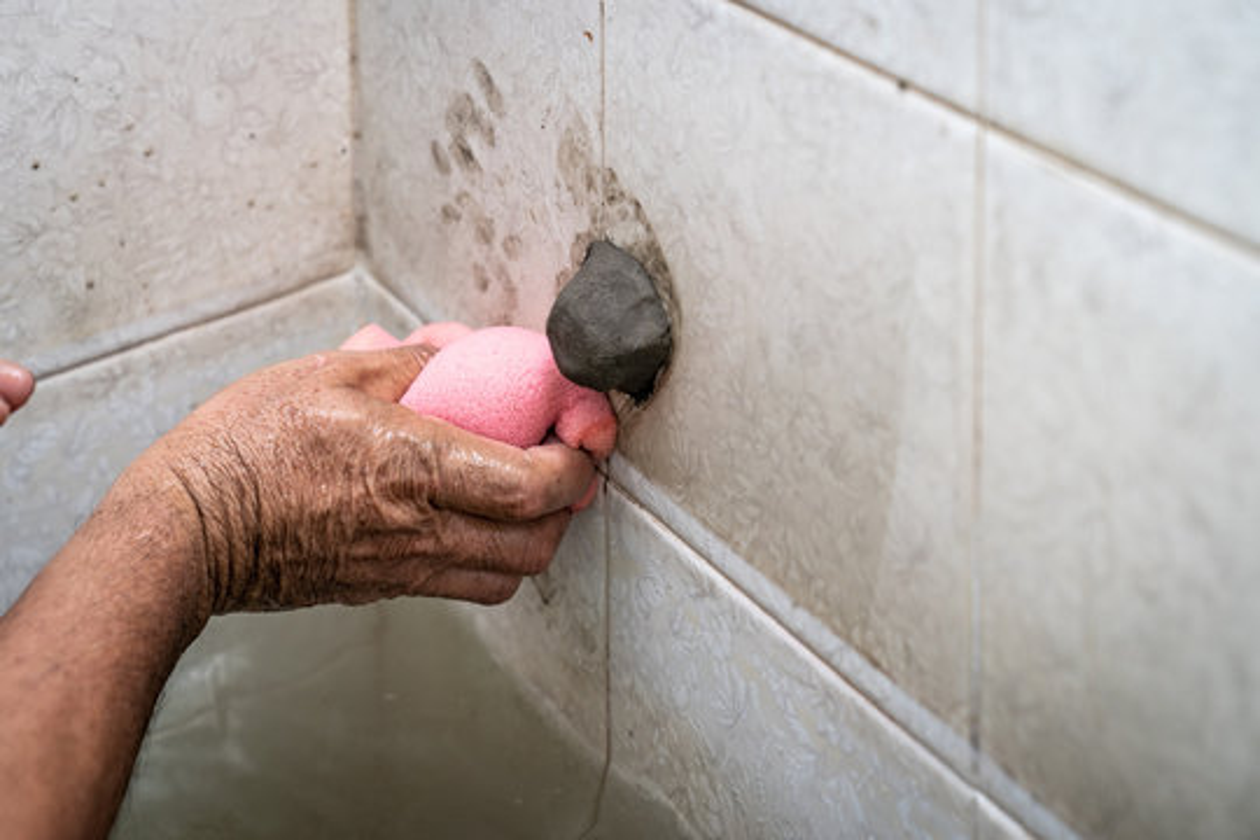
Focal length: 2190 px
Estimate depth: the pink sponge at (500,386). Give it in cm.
59.0 cm
